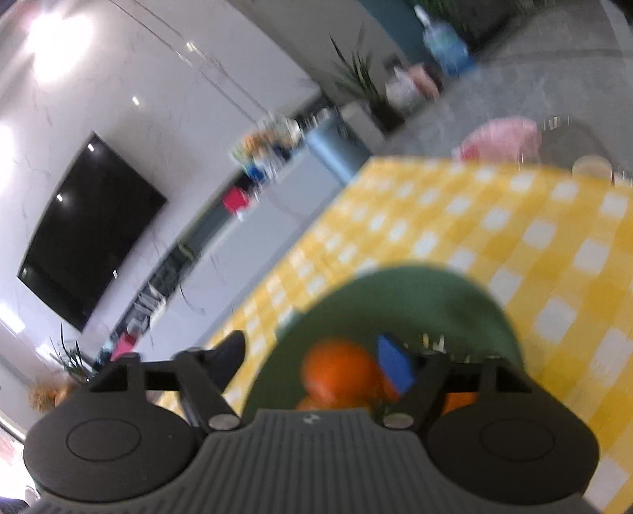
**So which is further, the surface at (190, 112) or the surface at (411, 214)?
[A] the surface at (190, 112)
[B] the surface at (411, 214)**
[A]

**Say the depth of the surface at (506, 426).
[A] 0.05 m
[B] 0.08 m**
[A]

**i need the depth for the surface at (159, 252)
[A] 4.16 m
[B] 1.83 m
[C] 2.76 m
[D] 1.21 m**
[B]

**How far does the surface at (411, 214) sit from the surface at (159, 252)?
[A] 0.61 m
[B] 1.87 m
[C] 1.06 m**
[B]

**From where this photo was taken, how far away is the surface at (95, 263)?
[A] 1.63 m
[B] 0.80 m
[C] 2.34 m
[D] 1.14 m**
[A]

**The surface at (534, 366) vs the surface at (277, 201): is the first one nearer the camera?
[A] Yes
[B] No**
[A]

